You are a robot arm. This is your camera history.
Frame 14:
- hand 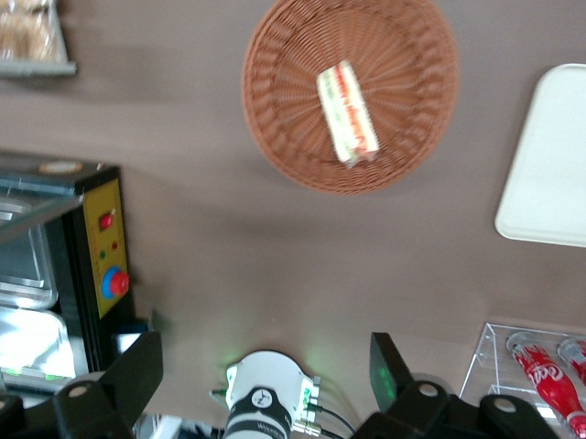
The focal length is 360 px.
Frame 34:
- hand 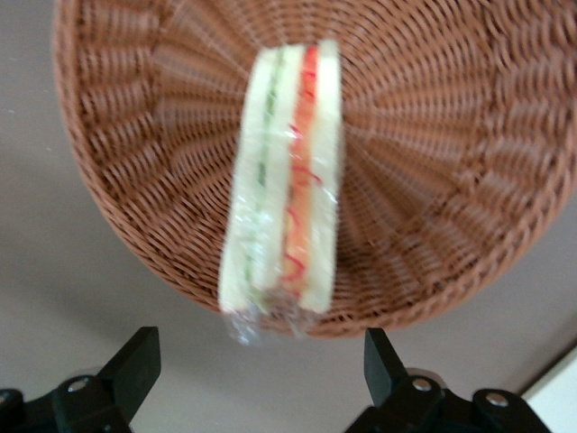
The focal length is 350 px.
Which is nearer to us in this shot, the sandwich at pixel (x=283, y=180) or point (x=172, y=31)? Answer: sandwich at pixel (x=283, y=180)
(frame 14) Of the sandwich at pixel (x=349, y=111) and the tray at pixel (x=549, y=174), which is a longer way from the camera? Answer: tray
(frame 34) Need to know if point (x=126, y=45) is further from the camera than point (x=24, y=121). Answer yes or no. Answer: No.
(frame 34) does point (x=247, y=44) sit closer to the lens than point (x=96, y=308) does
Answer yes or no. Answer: Yes.
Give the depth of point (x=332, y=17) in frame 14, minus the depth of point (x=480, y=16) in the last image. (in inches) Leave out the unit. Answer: 11.6
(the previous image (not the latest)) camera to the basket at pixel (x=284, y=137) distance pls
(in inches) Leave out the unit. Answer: 22.0
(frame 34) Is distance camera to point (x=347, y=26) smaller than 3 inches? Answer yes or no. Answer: No.
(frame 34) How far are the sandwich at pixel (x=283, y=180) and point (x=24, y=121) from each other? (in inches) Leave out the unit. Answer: 8.9
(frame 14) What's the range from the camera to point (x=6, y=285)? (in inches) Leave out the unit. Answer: 25.1
